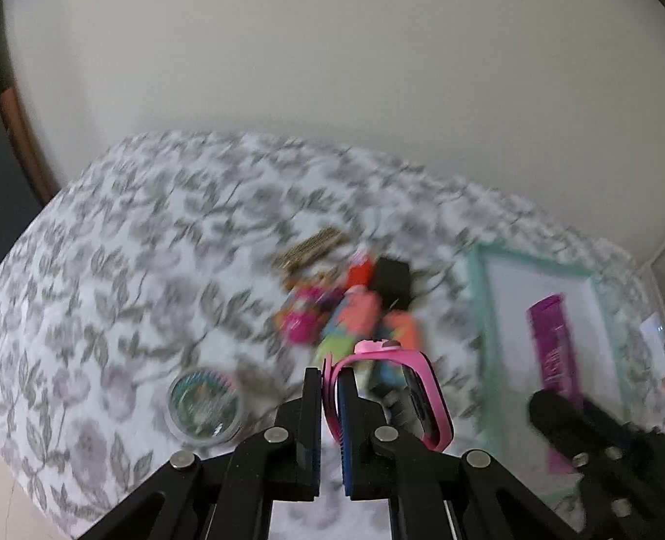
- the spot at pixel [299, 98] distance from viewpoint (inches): 19.2
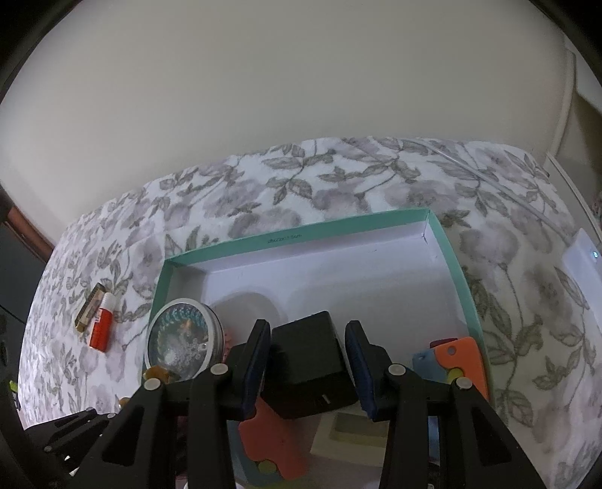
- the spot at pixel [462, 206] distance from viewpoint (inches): 7.1
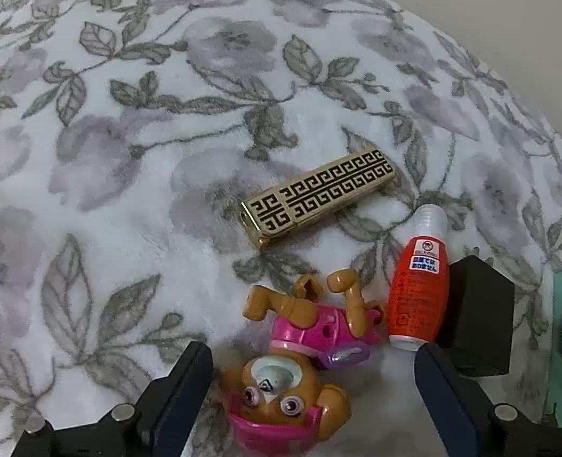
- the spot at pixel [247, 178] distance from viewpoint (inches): 6.1
